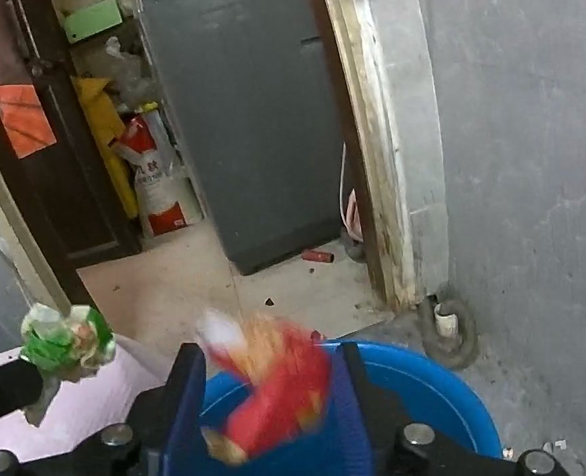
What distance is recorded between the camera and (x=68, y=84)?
122.6 cm

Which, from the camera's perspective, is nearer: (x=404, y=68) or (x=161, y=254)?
(x=404, y=68)

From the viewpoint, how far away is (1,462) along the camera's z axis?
0.06 m

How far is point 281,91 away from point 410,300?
60.5 cm

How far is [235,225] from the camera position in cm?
113.8

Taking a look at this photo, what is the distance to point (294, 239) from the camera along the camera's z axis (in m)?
1.22

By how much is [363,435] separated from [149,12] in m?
1.00

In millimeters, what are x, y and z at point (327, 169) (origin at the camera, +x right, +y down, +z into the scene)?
(97, -192, 1141)

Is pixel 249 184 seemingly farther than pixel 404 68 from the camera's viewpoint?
Yes

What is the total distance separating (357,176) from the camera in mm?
859

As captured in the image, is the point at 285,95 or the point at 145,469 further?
the point at 285,95

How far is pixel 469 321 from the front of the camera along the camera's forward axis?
0.81 meters

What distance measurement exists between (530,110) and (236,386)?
1.623ft

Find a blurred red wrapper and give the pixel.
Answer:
(282,395)

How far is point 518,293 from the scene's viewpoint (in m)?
0.63

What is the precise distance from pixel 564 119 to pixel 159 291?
1199mm

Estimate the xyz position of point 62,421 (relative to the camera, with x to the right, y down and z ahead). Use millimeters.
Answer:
(-150, 120, 220)

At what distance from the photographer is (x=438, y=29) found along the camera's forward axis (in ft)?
1.96
